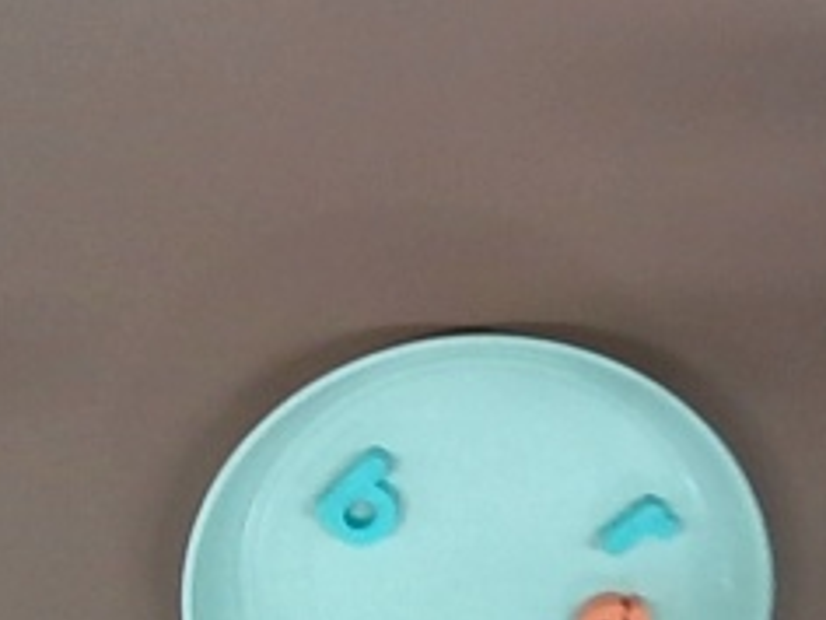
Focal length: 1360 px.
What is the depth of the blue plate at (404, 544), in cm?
45.6
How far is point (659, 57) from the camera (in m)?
0.43
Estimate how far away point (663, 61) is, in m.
0.43
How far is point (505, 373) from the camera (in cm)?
45.2
